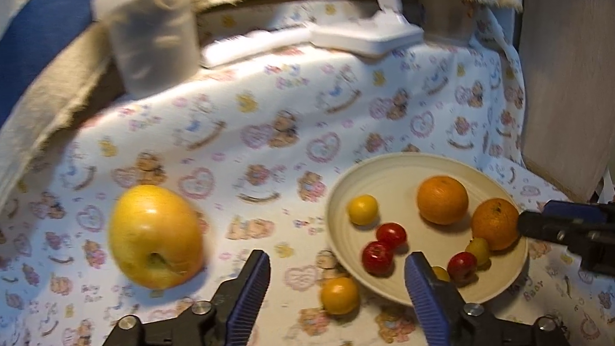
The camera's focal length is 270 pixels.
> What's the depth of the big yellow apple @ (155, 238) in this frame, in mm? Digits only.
165
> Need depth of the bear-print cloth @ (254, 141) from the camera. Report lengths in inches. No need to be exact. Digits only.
9
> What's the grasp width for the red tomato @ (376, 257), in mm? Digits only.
25
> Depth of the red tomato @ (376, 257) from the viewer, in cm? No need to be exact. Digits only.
20
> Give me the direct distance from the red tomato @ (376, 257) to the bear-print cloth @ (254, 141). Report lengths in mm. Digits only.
147
